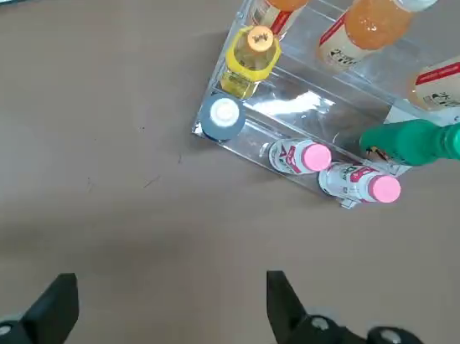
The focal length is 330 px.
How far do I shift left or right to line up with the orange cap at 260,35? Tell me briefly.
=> Close to 8.0 cm to the right.
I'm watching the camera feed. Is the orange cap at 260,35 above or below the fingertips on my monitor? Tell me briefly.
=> The orange cap at 260,35 appears above the fingertips in the shot.
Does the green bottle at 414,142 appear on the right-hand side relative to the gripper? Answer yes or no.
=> yes
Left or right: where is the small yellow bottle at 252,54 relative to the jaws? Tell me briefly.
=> For the small yellow bottle at 252,54, it's right.
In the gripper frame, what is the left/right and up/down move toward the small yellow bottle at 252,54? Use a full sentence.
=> It's 7.4 cm to the right and 14.8 cm up in the gripper's frame.
